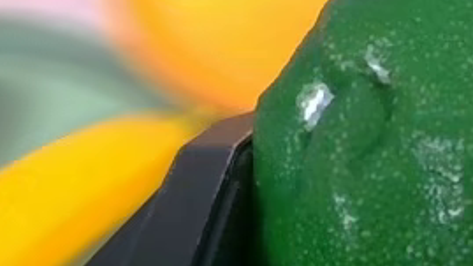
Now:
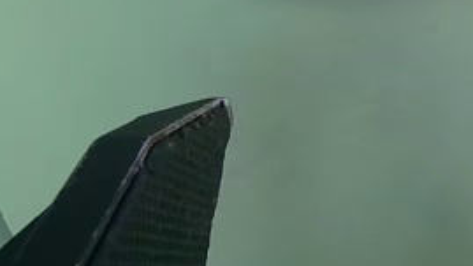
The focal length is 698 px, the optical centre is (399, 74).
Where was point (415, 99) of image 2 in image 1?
out of view
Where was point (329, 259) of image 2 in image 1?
out of view
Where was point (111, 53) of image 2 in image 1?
out of view
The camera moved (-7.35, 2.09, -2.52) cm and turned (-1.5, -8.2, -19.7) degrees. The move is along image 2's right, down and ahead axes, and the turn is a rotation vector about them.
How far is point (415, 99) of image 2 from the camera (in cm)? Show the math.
Same point in image 1: out of view, so can't triangulate
Estimated depth ≈ 22.3 cm
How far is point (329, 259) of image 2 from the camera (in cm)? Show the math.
Same point in image 1: out of view, so can't triangulate
Estimated depth ≈ 18.8 cm
